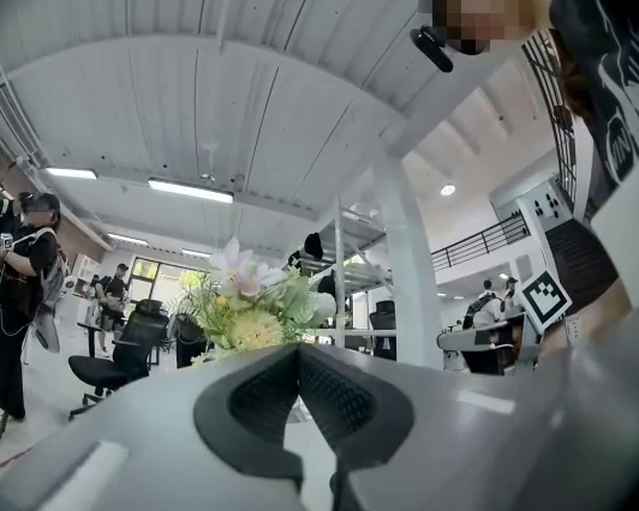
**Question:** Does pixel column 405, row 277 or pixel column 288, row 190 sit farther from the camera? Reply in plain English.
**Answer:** Pixel column 288, row 190 is more distant.

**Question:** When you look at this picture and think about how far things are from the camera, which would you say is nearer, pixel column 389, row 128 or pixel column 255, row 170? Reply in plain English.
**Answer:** Pixel column 389, row 128 sits closer.

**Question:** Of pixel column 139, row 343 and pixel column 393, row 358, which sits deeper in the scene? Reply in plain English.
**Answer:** Looks like pixel column 393, row 358.

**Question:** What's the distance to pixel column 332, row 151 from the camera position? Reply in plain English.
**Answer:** Roughly 204 cm from the viewpoint.

